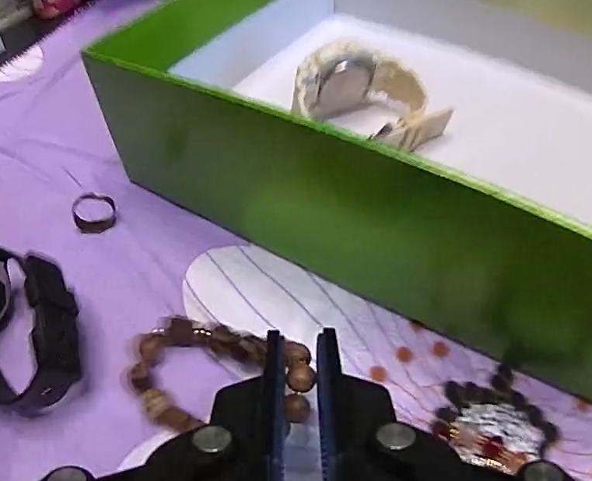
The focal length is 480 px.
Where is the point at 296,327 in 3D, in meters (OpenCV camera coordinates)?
(0.000, 0.031, 0.172)

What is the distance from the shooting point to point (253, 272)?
0.187m

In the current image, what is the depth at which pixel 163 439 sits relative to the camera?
14.6 centimetres

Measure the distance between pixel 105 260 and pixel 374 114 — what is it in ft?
0.500

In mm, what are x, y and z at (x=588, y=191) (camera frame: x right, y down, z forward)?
(143, -23, 202)

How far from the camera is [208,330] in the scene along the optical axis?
0.171m

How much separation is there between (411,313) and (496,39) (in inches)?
7.92

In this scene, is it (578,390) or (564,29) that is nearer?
(578,390)

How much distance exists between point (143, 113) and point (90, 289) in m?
0.075

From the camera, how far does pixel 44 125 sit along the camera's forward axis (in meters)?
0.263

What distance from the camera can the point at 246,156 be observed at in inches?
6.07

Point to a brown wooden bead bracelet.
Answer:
(186,337)

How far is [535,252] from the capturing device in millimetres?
111

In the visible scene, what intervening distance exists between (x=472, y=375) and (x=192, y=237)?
0.408ft

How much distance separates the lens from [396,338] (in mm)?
166

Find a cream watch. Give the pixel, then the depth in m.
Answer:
[365, 90], 0.237 m

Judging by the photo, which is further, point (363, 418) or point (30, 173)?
point (30, 173)

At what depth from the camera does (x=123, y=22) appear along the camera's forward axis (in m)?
0.348

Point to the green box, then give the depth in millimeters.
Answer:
[428,229], 130 millimeters

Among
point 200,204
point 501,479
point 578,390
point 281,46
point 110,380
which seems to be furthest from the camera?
point 281,46
